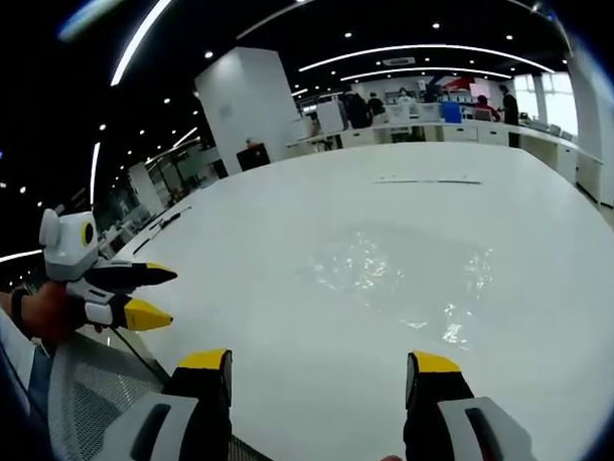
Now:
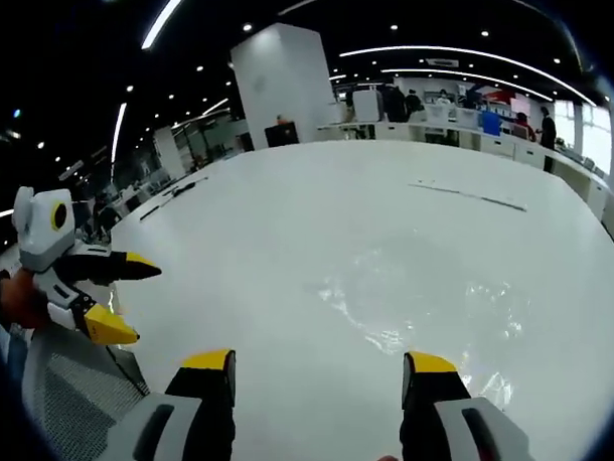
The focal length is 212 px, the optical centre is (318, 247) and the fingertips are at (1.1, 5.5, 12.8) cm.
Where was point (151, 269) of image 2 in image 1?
[169, 273]
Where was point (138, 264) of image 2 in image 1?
[158, 270]
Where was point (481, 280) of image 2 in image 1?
[452, 250]
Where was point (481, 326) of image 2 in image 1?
[455, 290]
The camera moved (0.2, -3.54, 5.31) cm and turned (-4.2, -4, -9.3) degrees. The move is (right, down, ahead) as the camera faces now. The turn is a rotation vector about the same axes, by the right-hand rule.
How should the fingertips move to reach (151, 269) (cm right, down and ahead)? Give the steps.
Match in image 1: (169, 273)
Lens distortion: too large to triangulate
Estimated depth ≈ 19.4 cm
Right of the camera ≈ -19.9 cm
Down from the camera ≈ 2.6 cm
From the fingertips = (right, down, depth) − fingertips = (-19.9, 2.6, 19.4) − (1.1, 5.5, 12.8) = (-21.0, -2.9, 6.6) cm
If I closed now, would that point be between the fingertips? no
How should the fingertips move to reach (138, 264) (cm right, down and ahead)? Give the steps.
Match in image 1: (158, 270)
Lens distortion: too large to triangulate
Estimated depth ≈ 17.9 cm
Right of the camera ≈ -20.8 cm
Down from the camera ≈ 1.9 cm
From the fingertips = (right, down, depth) − fingertips = (-20.8, 1.9, 17.9) − (1.1, 5.5, 12.8) = (-21.9, -3.6, 5.1) cm
If I closed now, would that point be between the fingertips? no
